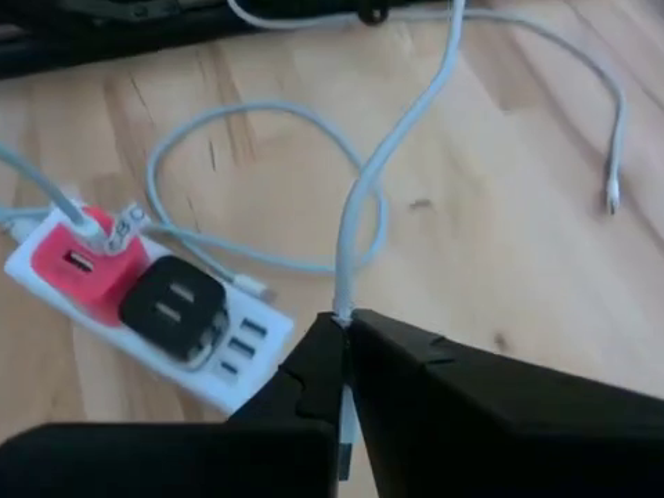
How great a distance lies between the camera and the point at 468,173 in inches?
11.96

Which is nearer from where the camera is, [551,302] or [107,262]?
[107,262]

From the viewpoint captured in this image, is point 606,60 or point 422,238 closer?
point 422,238

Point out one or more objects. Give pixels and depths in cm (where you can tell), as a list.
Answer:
- white USB cable (397,132)
- white power strip (245,363): 19.1 cm
- black adapter (177,309): 15.8 cm
- pink plug (82,263): 16.0 cm

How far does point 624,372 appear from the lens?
0.856ft

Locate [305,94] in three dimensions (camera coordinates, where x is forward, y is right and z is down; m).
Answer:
(0.313, -0.019, -0.108)

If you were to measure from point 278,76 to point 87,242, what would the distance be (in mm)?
208

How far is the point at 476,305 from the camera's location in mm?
264

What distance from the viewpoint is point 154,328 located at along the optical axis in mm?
155

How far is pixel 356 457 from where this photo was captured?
0.219 meters

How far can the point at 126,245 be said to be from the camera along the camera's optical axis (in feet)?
0.538

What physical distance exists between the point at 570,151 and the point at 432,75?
0.111m

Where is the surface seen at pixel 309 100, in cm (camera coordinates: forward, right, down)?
(31.1, -1.6, -10.3)

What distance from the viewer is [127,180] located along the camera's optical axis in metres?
0.263

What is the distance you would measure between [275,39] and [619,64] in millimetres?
275

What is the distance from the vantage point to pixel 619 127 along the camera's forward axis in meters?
0.344

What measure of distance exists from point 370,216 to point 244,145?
0.093 m

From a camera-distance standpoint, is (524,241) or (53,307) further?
(524,241)
